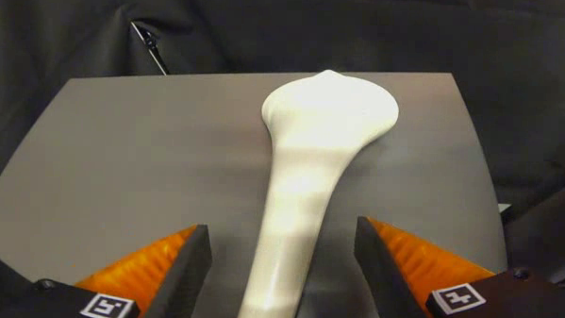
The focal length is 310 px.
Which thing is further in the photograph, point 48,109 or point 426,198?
point 48,109

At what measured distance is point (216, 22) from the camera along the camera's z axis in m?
0.67

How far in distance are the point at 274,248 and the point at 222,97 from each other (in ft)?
0.64

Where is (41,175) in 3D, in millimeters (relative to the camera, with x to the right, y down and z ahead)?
(-271, 37, 273)

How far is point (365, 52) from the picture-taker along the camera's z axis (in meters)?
0.63

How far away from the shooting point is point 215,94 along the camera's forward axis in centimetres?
31.2

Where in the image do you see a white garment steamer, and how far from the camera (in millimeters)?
[298,197], 195 millimeters

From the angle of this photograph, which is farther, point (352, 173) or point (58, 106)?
point (58, 106)

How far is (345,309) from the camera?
18.2 centimetres

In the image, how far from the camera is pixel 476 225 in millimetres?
197

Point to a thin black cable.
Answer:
(149, 48)

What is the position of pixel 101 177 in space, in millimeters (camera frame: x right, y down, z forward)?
(-175, 29, 265)

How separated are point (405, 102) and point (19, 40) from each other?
0.72 meters

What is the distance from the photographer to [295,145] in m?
0.22

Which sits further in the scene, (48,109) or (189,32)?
(189,32)

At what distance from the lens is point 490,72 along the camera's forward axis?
0.55 m

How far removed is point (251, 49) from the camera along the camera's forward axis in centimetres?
72.1

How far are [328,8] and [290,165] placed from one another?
1.651 feet

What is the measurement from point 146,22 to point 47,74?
1.124 ft
